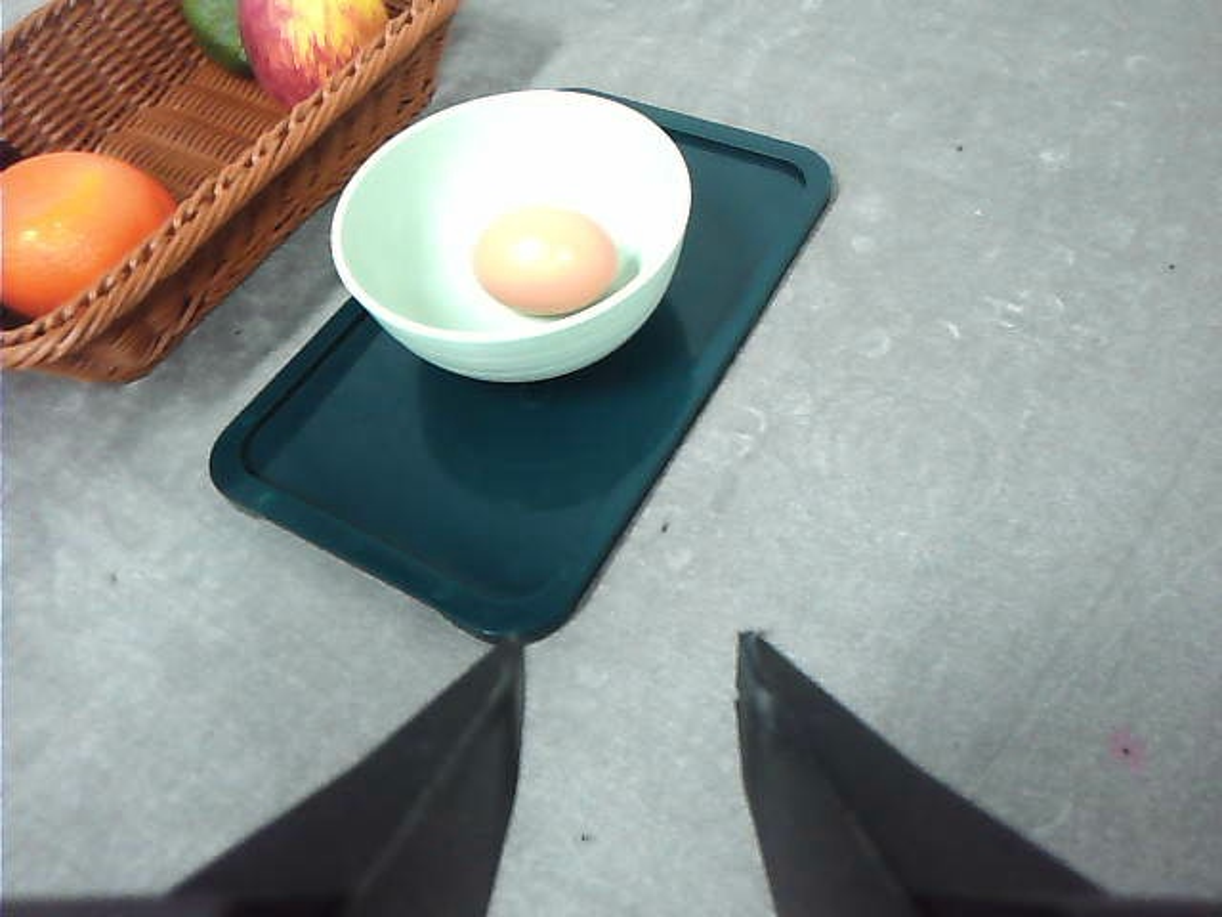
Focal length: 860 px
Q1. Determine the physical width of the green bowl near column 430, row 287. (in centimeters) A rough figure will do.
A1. Just about 13 centimeters.

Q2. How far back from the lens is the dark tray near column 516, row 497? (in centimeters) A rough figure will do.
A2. That's 32 centimeters.

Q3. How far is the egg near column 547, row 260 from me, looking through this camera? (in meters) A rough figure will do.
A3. Estimated at 0.33 meters.

